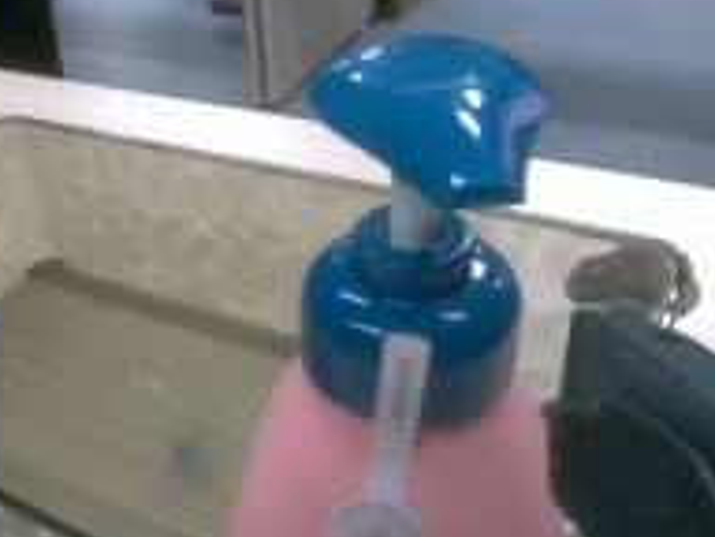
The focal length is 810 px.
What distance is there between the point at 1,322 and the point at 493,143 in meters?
0.289

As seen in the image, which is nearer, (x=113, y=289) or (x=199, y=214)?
(x=199, y=214)

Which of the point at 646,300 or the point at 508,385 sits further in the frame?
the point at 646,300

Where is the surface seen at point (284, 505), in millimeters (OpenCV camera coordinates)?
(-14, 45, 152)

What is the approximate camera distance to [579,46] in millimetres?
2175

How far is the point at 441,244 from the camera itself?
0.134 meters

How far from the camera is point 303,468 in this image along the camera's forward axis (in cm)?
14.9

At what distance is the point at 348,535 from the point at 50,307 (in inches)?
9.34

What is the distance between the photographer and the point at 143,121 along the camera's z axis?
0.480 m

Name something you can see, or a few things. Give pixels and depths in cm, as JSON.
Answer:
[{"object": "round white seal", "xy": [381, 535], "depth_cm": 14.4}]

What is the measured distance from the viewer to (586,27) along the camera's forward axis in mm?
2252

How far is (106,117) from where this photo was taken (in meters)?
0.486

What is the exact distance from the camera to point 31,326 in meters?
0.331

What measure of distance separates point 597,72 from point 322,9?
2.166 feet

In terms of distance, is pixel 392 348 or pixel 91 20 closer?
pixel 392 348

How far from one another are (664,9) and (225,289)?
2.271 m

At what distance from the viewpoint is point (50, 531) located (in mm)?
167

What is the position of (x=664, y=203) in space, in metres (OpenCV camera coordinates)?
(0.137, -0.029, 0.407)
